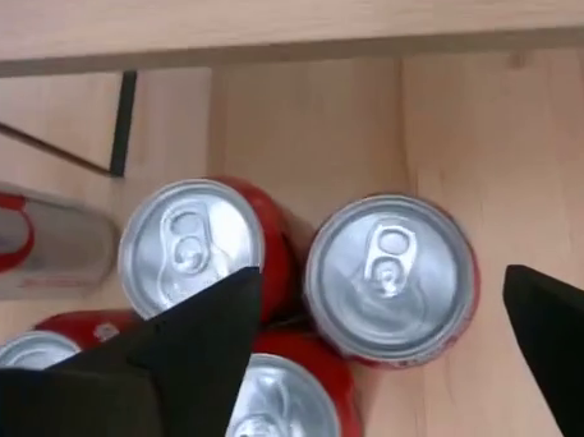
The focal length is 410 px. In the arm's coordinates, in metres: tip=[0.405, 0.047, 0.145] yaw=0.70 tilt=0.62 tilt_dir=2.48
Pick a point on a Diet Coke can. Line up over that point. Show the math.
Diet Coke can: at (392, 275)
Going straight down, the gripper lands at: (392, 285)
Offset right in the image ~ 0.000 m
Offset up in the image ~ 0.003 m
Image right, in the arm's axes = (cos(yaw), sin(yaw)) = (cos(0.70), sin(0.70)) = (0.765, 0.644)
Image up, in the arm's axes = (-sin(yaw), cos(yaw)) = (-0.644, 0.765)
Move = offset right * image right + offset up * image up = 0.000 * (0.765, 0.644) + 0.003 * (-0.644, 0.765) = (-0.002, 0.002) m
Goal = tip + move = (0.405, 0.047) + (-0.002, 0.002) = (0.403, 0.049) m
Length of the move = sqrt((-0.002)**2 + 0.002**2) = 0.003 m
Lined up before the move (within 0.02 m)? 0.003 < 0.02, so yes
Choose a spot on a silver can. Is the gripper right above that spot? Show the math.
Silver can: at (284, 406)
Going straight down, the gripper lands at: (392, 285)
Offset right in the image ~ -0.038 m
Offset up in the image ~ -0.040 m
Image right, in the arm's axes = (cos(yaw), sin(yaw)) = (cos(0.70), sin(0.70)) = (0.765, 0.644)
Image up, in the arm's axes = (-sin(yaw), cos(yaw)) = (-0.644, 0.765)
Move = offset right * image right + offset up * image up = -0.038 * (0.765, 0.644) + (-0.040) * (-0.644, 0.765) = (-0.003, -0.055) m
Goal = tip + move = (0.405, 0.047) + (-0.003, -0.055) = (0.402, -0.008) m
Length of the move = sqrt((-0.003)**2 + (-0.055)**2) = 0.055 m
Lined up (within 0.02 m)? 0.055 >= 0.02, so no
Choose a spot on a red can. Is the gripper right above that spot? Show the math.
Red can: at (72, 332)
Going straight down, the gripper lands at: (392, 285)
Offset right in the image ~ -0.123 m
Offset up in the image ~ -0.018 m
Image right, in the arm's axes = (cos(yaw), sin(yaw)) = (cos(0.70), sin(0.70)) = (0.765, 0.644)
Image up, in the arm's axes = (-sin(yaw), cos(yaw)) = (-0.644, 0.765)
Move = offset right * image right + offset up * image up = -0.123 * (0.765, 0.644) + (-0.018) * (-0.644, 0.765) = (-0.083, -0.093) m
Goal = tip + move = (0.405, 0.047) + (-0.083, -0.093) = (0.322, -0.046) m
Length of the move = sqrt((-0.083)**2 + (-0.093)**2) = 0.125 m
Lined up (within 0.02 m)? 0.125 >= 0.02, so no
